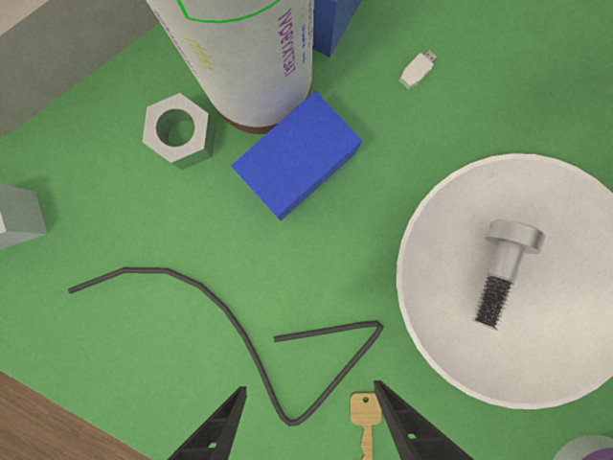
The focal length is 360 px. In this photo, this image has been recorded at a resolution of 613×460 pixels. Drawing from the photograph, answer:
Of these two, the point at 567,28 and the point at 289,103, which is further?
the point at 567,28

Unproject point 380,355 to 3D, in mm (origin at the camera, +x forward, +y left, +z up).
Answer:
(234, -49, -82)

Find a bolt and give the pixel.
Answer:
(506, 264)

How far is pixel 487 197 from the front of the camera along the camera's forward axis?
23.0 cm

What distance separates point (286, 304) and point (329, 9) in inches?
6.98

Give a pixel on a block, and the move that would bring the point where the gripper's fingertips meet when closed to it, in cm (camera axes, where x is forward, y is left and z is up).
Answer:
[297, 155], offset (7.4, 0.7, 10.5)

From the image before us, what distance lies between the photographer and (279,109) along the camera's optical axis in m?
0.209

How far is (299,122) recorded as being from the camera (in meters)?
0.213

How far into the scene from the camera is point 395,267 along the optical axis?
0.780 feet

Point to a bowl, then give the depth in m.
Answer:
(545, 298), 0.232 m

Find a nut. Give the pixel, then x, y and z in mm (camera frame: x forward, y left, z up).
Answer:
(168,119), at (232, 90, 72)

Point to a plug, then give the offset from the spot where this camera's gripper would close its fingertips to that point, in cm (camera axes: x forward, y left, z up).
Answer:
(418, 69), offset (9.9, -7.2, 16.8)

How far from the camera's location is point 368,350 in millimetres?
235

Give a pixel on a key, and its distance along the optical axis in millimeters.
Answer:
(365, 418), 229 millimeters

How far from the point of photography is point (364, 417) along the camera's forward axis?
0.229m

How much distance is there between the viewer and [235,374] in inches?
9.21

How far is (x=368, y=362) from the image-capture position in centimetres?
23.4

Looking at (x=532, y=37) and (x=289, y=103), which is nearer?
(x=289, y=103)

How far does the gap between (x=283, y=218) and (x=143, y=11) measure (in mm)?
161

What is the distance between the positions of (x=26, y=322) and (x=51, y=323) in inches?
0.65

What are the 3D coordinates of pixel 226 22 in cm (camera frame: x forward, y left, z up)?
(12.4, 2.8, 7.2)

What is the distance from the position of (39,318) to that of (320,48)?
258mm
